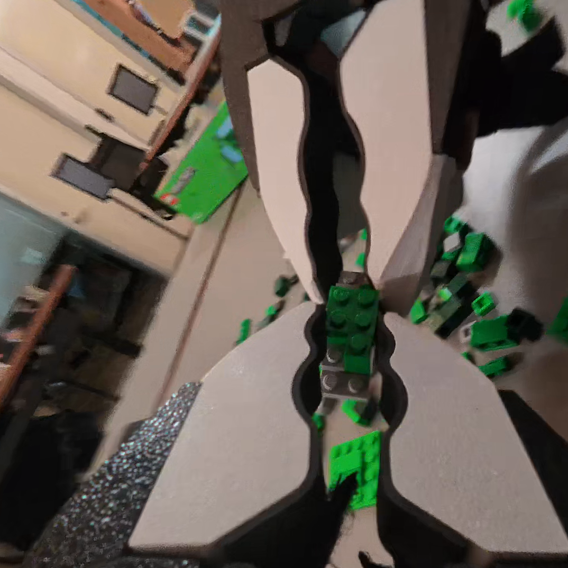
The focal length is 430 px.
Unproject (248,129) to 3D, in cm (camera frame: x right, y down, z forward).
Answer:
(-1.0, -5.4, 16.7)

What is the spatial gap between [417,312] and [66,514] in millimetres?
168

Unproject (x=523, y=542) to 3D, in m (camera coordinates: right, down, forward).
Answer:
(0.036, 0.039, 0.054)

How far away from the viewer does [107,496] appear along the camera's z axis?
0.233 ft

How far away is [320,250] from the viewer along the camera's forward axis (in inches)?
6.08

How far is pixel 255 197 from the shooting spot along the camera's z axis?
55.4 cm

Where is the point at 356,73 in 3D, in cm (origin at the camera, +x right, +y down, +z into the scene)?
(2.3, -5.9, 13.1)

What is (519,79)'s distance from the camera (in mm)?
145

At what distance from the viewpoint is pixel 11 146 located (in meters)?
4.14

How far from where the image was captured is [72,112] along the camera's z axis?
447.8 centimetres

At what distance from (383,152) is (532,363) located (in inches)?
3.54

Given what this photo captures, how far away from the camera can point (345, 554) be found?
16.5cm

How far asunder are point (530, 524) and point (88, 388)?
275.0cm

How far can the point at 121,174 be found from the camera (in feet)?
11.41

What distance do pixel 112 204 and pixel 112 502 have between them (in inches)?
184.31

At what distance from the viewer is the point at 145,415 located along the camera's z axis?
1.613 ft
